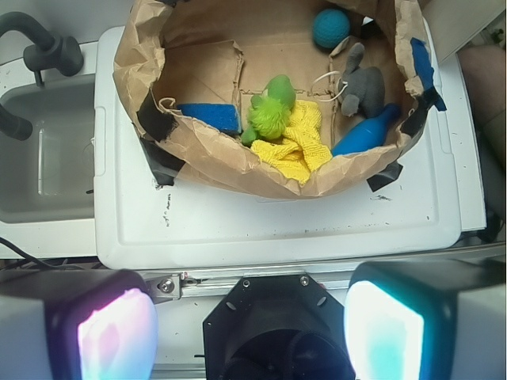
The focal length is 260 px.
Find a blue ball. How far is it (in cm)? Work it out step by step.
Position in the image: (331, 29)
Endpoints: (312, 29), (350, 29)
Apparent span = 350 - 312 = 38 px
Real span ≈ 4.0 cm
Distance = focal length * real span / apparent span = 260 * 4.0 / 38 = 27.4 cm
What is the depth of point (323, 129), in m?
0.28
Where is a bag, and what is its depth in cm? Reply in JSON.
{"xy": [206, 155], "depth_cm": 17.3}
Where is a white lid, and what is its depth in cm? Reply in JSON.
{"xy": [276, 226], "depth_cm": 28.7}
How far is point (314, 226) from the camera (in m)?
0.28
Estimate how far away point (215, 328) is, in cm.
26.9
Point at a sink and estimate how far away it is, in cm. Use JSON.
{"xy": [43, 155], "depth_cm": 38.3}
